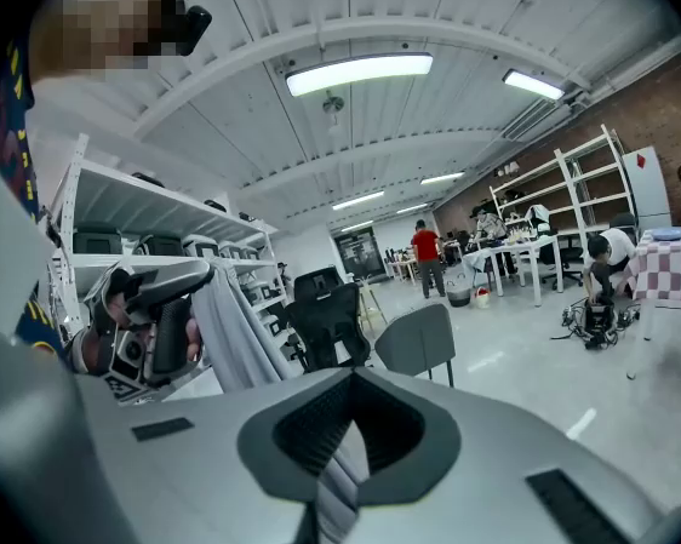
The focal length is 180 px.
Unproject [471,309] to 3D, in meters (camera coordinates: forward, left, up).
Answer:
(2.260, -1.919, -0.544)

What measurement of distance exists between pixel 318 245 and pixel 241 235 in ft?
10.64

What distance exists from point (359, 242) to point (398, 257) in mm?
1259

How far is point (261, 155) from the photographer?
225.7cm

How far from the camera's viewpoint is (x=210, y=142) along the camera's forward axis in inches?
64.44

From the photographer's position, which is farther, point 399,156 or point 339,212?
point 339,212

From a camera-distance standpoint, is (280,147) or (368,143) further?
(368,143)

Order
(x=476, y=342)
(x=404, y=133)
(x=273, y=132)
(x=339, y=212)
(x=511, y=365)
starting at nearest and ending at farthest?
(x=511, y=365), (x=476, y=342), (x=273, y=132), (x=404, y=133), (x=339, y=212)

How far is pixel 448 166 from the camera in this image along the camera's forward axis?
412.5 centimetres

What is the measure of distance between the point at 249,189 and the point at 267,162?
25.31 inches

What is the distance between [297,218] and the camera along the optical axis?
4.95 metres

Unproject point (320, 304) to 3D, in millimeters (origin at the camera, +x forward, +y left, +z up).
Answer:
(1225, 137, -221)

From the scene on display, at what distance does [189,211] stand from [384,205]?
16.615 ft

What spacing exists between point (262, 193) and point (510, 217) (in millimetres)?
5571

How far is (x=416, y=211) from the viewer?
5.49 meters

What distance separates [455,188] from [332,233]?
13.800 ft

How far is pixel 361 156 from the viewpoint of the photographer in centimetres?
275.5

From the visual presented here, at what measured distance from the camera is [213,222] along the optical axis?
1.48 meters

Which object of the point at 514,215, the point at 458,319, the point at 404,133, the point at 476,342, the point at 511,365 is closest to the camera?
the point at 511,365

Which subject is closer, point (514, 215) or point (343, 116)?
point (343, 116)

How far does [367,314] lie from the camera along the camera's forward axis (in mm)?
2707

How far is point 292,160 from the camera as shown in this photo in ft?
8.60

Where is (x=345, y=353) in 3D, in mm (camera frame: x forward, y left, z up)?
(1252, -34, -589)
